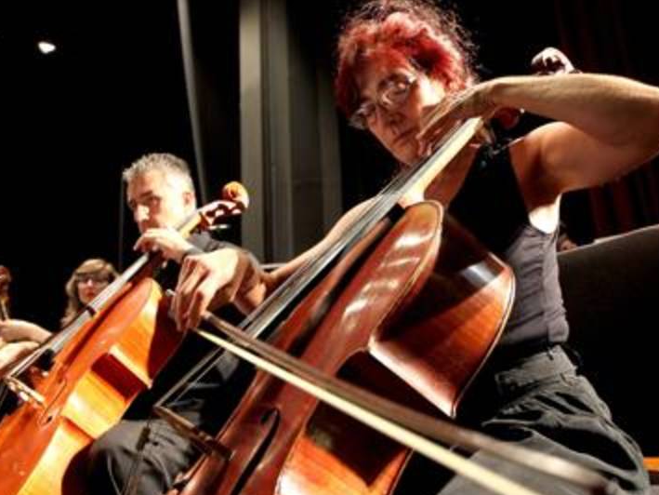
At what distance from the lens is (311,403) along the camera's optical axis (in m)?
0.84

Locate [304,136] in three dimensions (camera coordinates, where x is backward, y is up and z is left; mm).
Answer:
(-3547, 516, 117)

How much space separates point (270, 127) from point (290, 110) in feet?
0.42

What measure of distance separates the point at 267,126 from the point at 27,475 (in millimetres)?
2334

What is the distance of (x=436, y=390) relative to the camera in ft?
2.96

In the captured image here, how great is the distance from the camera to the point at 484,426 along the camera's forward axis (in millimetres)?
987

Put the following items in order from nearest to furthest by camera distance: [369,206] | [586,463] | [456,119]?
1. [586,463]
2. [456,119]
3. [369,206]

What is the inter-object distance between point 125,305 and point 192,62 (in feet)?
8.28

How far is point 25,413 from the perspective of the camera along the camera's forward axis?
182 cm

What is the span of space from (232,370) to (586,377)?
931mm

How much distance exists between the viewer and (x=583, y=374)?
4.45 feet

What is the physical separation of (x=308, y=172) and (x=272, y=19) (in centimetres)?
77

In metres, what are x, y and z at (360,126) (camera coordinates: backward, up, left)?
(-1.39, 0.22, -0.06)

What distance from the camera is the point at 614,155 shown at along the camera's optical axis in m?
1.05

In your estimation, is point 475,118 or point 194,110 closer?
point 475,118

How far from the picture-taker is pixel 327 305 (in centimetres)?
110

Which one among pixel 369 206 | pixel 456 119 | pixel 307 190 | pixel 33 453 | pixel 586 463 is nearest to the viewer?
pixel 586 463

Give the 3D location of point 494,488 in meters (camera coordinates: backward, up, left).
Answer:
(-0.35, -0.11, -0.08)

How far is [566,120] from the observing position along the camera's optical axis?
1023 mm

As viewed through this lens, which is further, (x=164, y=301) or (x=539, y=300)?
(x=164, y=301)

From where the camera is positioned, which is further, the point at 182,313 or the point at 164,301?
the point at 164,301

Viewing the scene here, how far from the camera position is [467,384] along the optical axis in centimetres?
91

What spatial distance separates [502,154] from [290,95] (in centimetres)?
254
